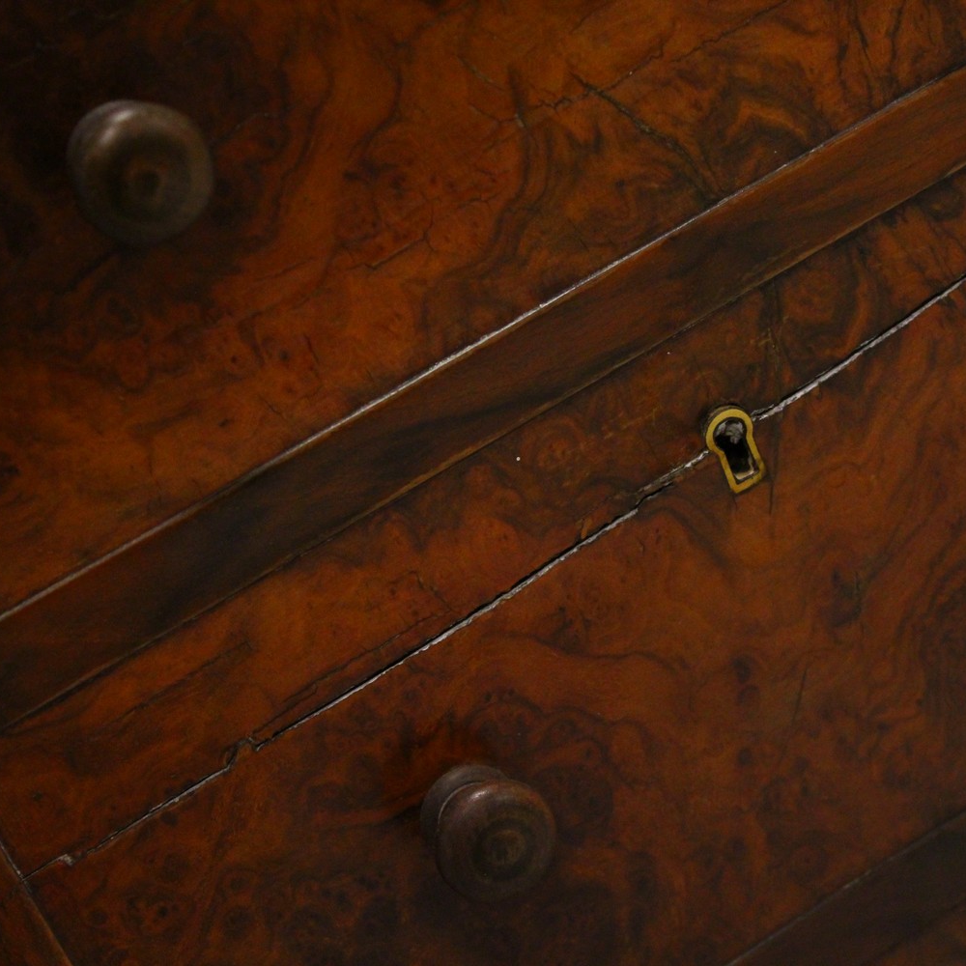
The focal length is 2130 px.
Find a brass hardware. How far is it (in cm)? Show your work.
Location: (735, 446)
Edge pixels: (721, 406), (749, 487)
Size in pixels = √((749 - 721)² + (487 - 406)²) = 86 px
Actual size ≈ 2.7 cm
Depth = focal length × actual size / size in pixels = 2130 × 2.7 / 86 = 66.9 cm
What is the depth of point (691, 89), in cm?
63.7
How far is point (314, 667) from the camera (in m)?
0.65
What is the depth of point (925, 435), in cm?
67.3
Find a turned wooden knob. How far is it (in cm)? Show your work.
Location: (140, 170)
Edge pixels: (85, 116), (193, 220)
Size in pixels = √((193 - 85)² + (220 - 116)²) = 150 px
Actual size ≈ 4.0 cm
Depth = focal length × actual size / size in pixels = 2130 × 4.0 / 150 = 56.8 cm
